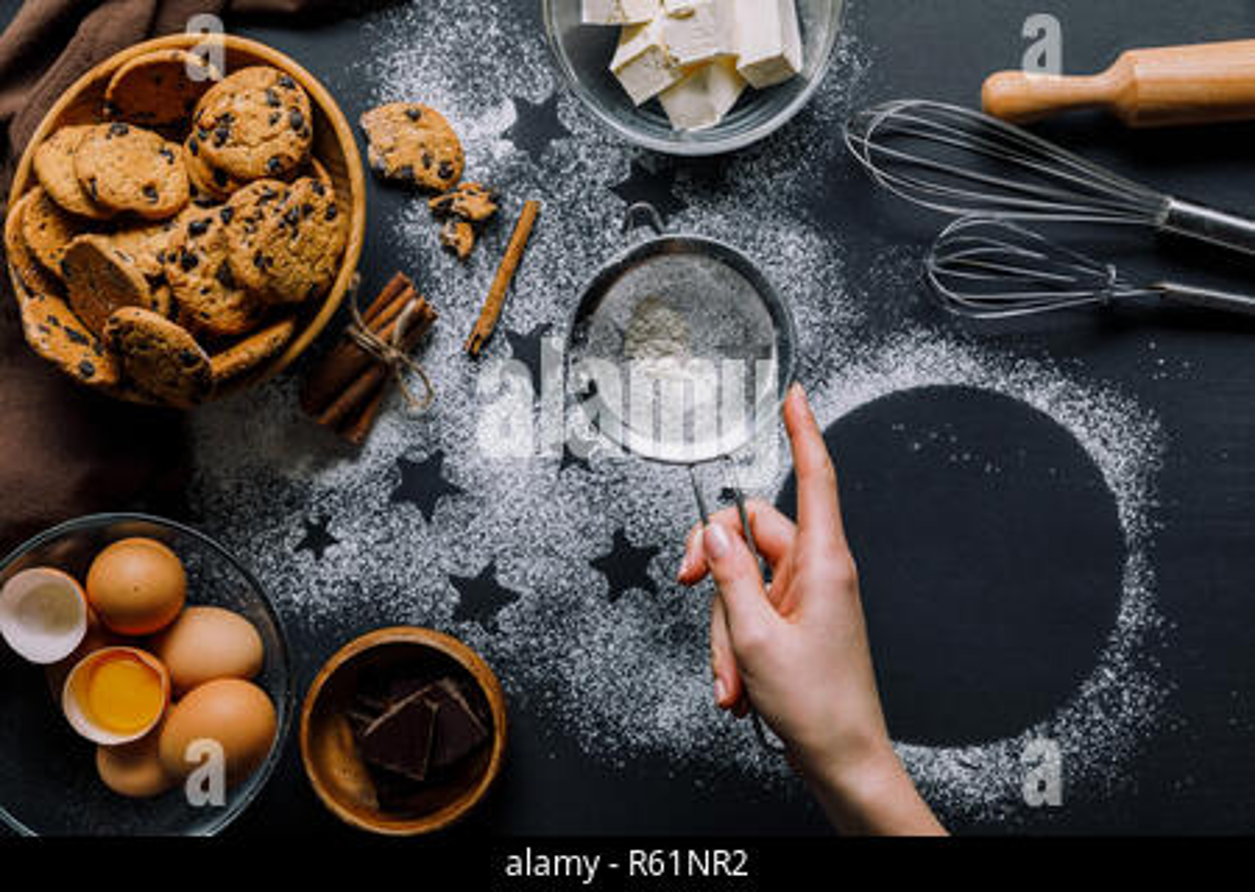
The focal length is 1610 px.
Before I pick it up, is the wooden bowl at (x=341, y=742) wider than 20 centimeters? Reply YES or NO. NO
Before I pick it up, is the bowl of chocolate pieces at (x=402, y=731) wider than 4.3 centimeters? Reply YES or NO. YES
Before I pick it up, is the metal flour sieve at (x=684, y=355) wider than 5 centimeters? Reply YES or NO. YES
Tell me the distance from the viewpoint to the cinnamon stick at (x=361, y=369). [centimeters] 78.3 centimeters
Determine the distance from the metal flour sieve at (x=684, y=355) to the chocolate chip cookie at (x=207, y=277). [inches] 8.9 inches
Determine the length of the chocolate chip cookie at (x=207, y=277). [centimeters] 5.6 centimeters
